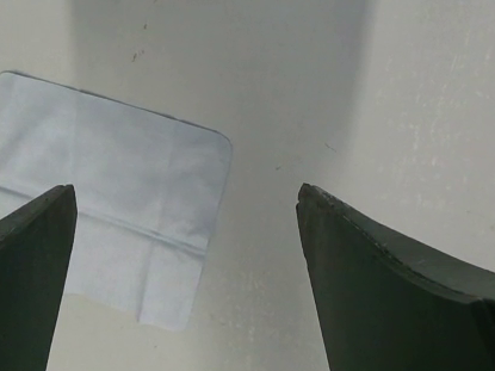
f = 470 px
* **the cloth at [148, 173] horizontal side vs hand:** left
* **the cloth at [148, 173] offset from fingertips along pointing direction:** 0.06 m
